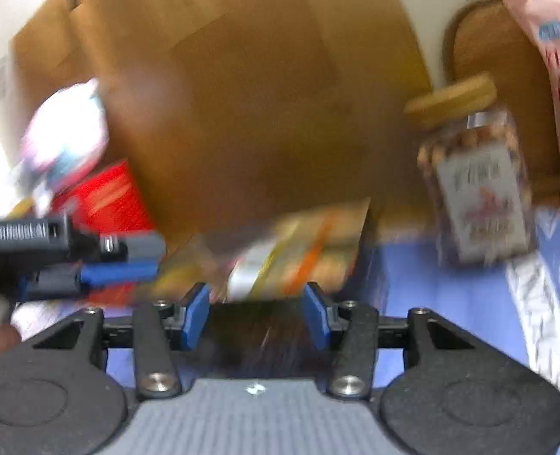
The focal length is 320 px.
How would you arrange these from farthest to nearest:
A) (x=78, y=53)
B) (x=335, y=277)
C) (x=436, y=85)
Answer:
(x=78, y=53) > (x=436, y=85) > (x=335, y=277)

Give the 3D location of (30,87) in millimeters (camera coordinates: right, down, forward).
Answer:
(-484, -271, 446)

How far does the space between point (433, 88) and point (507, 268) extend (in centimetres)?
19.0

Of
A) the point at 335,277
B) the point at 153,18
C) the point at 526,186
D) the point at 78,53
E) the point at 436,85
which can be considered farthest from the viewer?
the point at 78,53

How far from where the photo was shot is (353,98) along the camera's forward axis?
1.035ft

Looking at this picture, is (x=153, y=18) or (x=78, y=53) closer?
(x=153, y=18)

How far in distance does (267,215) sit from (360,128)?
6.71 inches

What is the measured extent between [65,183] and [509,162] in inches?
19.79

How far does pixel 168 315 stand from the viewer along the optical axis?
0.093 metres

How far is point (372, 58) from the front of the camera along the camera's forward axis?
28.4 cm

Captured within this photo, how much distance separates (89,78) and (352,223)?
450mm

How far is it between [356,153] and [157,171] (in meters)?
0.287

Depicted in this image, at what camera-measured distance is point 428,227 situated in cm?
34.9

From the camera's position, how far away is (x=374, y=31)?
268 mm

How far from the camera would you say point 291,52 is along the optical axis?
0.306 m

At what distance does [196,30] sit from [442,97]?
27.8 centimetres

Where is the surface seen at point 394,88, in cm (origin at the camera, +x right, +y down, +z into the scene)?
(12.0, -14.0, 29.5)

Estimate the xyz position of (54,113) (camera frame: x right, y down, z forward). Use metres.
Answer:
(-0.304, -0.153, 0.340)

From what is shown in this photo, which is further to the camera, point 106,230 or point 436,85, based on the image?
point 106,230

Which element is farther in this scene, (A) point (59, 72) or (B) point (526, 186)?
(A) point (59, 72)

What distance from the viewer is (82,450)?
34 millimetres

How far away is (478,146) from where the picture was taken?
0.214m

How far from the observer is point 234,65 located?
1.088 feet
